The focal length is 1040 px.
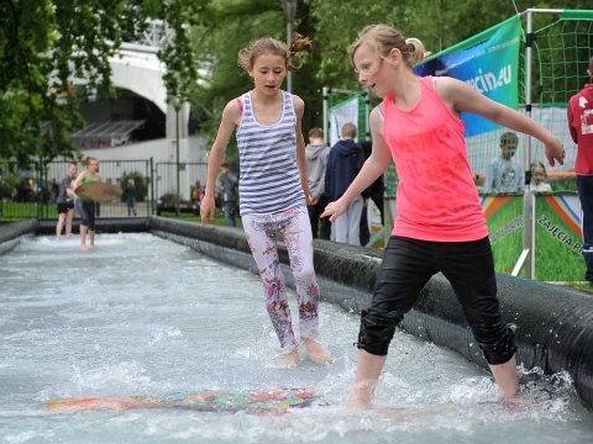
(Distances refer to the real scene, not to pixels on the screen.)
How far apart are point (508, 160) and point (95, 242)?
514 inches

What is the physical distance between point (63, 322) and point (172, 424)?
3.87 metres

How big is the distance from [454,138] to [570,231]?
5.14 metres

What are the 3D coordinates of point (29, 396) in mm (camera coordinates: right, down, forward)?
(-1260, 823, 4924)

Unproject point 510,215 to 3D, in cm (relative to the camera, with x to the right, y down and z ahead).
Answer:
(199, -6, 966)

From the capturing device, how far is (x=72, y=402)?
4608 mm

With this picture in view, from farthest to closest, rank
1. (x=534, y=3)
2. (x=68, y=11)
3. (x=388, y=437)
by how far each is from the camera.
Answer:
(x=534, y=3), (x=68, y=11), (x=388, y=437)

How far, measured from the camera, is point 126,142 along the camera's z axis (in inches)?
2896

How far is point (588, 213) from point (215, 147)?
3.21 meters

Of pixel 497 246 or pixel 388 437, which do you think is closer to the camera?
pixel 388 437

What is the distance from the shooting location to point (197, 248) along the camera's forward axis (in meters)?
17.3

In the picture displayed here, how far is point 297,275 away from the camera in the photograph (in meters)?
6.18

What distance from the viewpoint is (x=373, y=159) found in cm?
485

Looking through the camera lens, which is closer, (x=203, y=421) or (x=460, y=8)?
(x=203, y=421)

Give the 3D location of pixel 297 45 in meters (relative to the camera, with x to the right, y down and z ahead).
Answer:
(0.00, -1.05, 6.16)

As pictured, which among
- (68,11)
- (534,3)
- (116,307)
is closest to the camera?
(116,307)

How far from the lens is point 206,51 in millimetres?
35597

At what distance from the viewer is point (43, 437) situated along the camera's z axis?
13.1 feet

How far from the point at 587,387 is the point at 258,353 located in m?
2.41

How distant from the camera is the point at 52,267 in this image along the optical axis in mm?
13950

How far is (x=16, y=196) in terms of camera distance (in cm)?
3861

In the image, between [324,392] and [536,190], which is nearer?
[324,392]

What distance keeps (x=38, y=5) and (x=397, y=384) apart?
64.9 feet
